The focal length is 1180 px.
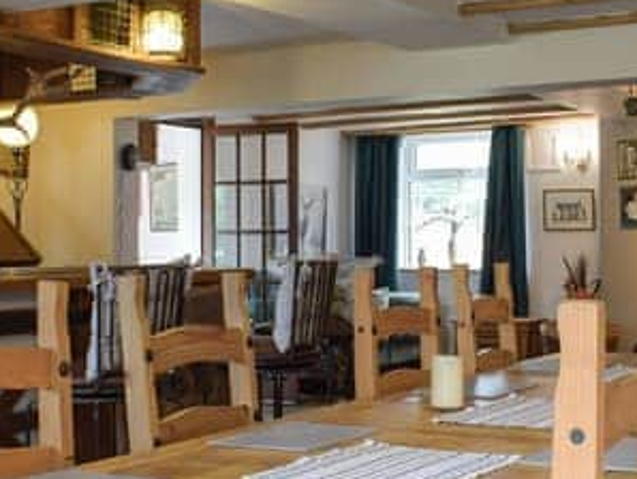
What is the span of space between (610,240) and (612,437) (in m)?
8.58

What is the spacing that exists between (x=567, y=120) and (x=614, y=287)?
164 cm

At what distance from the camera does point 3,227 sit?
7.69 m

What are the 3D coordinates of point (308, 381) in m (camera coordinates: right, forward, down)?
(-0.06, 8.16, 0.99)

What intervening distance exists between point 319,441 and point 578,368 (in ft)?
3.78

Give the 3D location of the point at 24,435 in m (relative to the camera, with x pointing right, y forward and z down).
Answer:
(-1.10, 4.47, 0.74)

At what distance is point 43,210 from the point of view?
322 inches

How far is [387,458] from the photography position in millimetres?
2161

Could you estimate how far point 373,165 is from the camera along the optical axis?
38.3 feet

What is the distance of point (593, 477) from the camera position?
49.6 inches

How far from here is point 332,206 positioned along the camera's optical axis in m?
11.8

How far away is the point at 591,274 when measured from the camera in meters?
10.3

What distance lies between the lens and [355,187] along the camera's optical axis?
11797 mm

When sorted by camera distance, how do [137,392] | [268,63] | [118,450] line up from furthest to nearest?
1. [268,63]
2. [118,450]
3. [137,392]

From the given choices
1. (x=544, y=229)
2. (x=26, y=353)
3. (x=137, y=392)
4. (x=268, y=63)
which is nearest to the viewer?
(x=26, y=353)

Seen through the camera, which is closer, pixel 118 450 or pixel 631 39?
pixel 118 450

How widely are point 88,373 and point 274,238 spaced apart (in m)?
6.01

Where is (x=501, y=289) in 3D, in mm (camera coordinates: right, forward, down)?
(631, 4029, 173)

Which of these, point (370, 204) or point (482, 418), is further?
point (370, 204)

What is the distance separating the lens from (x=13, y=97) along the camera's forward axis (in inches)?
269

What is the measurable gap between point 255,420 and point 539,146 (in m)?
8.20

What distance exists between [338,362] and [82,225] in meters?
2.36

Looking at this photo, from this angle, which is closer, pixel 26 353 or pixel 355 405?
pixel 26 353
